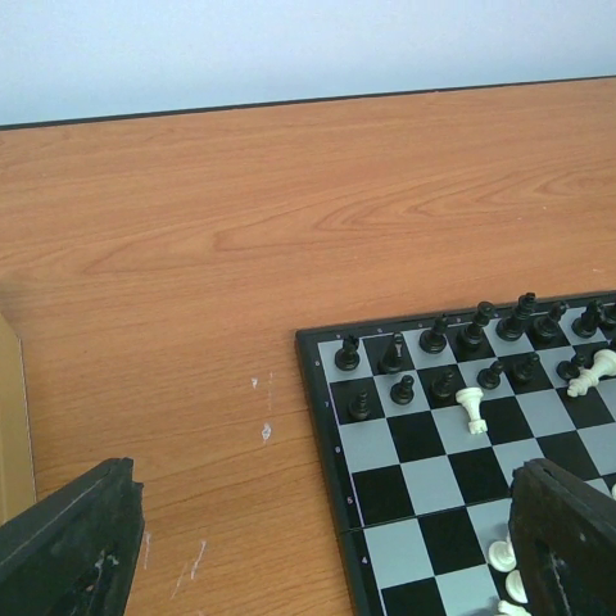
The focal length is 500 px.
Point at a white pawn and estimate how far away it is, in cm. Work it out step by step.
Location: (469, 397)
Edges: (468, 387), (473, 432)
Size in the image = √((473 − 468)² + (432 − 387)²) = 45 px
Actual size ≈ 2.9 cm
Distance = focal length × actual size / size in the image = 500 × 2.9 / 45 = 32.2 cm
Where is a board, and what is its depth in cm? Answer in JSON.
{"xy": [417, 484], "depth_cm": 30.6}
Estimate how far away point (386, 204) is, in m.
0.482
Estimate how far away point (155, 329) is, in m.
0.376
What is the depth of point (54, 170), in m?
0.474
